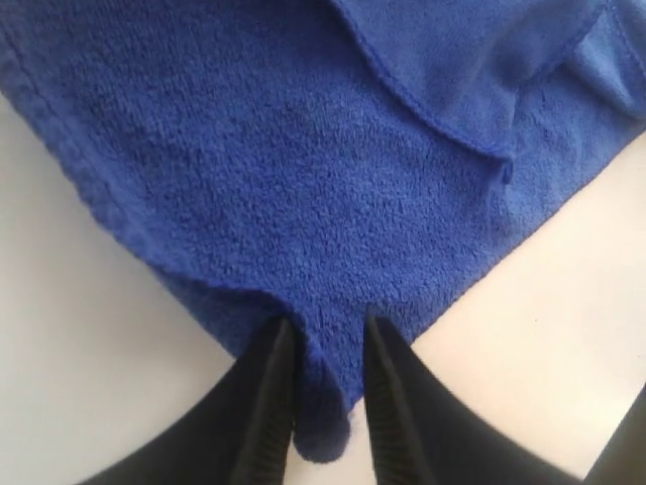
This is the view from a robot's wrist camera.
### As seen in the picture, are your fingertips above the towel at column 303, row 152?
No

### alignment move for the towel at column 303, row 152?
Left 7mm / up 41mm

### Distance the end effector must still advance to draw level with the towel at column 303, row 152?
37mm

